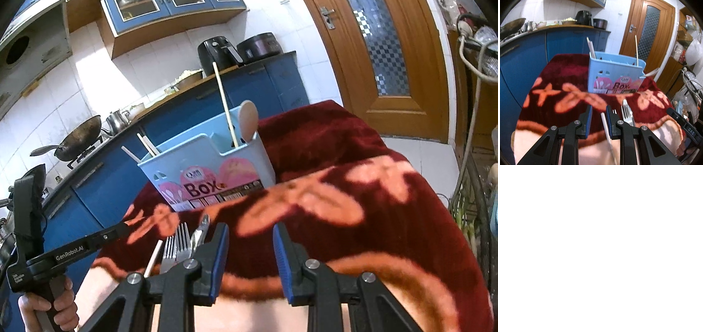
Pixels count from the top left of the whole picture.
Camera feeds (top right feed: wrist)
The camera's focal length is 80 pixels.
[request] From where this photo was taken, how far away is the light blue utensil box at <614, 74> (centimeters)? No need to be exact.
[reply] Looks like 20 centimeters.
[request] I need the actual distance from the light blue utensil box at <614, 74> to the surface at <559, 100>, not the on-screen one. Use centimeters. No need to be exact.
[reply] 16 centimeters
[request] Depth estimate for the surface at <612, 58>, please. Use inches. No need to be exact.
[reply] The surface at <612, 58> sits about 9 inches away.
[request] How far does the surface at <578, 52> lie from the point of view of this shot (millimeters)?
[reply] Roughly 813 millimeters from the viewpoint.
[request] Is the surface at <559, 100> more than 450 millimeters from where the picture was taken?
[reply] No
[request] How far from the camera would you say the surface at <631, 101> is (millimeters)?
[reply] 230 millimeters.
